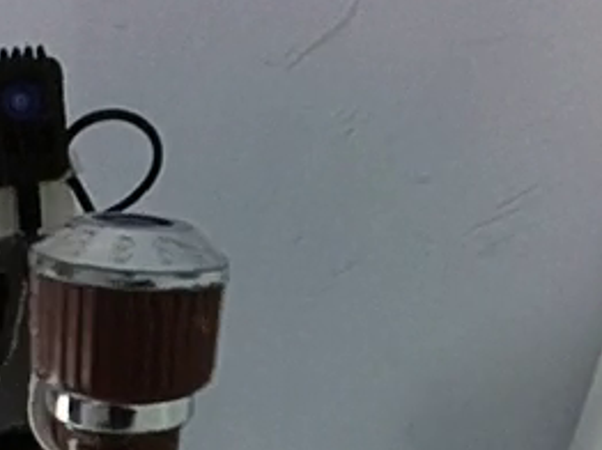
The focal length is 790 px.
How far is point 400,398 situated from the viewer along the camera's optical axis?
0.666 metres

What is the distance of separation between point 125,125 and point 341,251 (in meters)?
0.206

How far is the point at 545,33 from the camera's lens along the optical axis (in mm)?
593

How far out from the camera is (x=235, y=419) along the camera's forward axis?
683 millimetres

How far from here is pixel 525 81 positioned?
0.602 m

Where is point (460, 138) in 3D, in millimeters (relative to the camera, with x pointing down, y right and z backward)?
(-70, 125, -617)

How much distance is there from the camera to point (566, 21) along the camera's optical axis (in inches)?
23.20

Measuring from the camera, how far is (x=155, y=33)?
2.042 ft

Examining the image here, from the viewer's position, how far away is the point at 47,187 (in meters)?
0.303

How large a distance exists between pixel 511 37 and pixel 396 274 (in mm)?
213

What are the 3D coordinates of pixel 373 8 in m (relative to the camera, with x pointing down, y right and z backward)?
(-0.170, 0.053, -0.603)

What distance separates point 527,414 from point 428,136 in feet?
0.847

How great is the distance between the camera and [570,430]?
2.171ft

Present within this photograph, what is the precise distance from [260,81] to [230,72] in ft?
0.082

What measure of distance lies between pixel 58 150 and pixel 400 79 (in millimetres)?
362

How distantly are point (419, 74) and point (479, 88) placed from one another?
48mm

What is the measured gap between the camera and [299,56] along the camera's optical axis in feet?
2.020

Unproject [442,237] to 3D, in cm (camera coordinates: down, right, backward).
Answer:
(1.0, 11.4, -63.5)
